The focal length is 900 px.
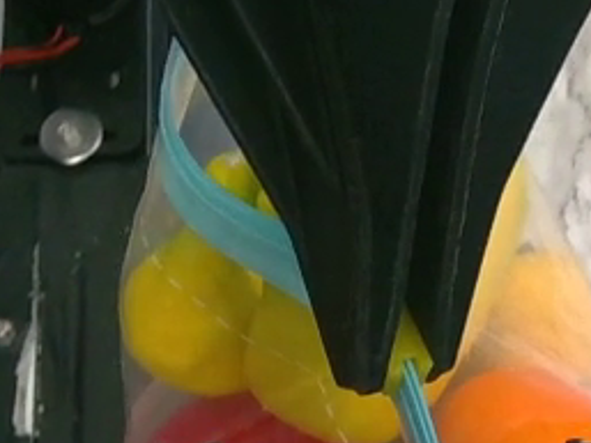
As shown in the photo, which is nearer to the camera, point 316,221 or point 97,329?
point 316,221

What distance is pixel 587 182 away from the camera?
1.433ft

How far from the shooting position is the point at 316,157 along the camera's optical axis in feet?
0.443

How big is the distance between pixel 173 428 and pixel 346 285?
0.302 feet

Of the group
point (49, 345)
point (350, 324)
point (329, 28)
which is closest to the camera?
point (329, 28)

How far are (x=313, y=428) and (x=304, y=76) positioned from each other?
0.078 meters

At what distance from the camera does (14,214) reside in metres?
0.455

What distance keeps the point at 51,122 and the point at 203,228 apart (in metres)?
0.320

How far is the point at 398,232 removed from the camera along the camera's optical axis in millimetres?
129

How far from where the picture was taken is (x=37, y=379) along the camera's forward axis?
419 millimetres

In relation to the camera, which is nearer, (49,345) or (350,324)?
(350,324)

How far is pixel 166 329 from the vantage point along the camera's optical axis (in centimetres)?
18.5

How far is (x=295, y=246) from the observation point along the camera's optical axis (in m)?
0.152

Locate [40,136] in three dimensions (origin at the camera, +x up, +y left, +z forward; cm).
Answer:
(3.9, 12.1, 46.7)

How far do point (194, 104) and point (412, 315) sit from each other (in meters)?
0.066

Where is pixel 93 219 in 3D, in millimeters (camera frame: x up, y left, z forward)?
(0, 94, 451)

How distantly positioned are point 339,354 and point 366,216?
33mm

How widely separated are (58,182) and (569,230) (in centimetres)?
24.7

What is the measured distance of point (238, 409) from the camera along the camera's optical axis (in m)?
0.205

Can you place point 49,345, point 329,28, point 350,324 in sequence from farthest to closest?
point 49,345 > point 350,324 > point 329,28

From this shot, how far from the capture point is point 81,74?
0.481 meters

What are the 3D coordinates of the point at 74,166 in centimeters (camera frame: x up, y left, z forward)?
(2.5, 10.4, 46.2)
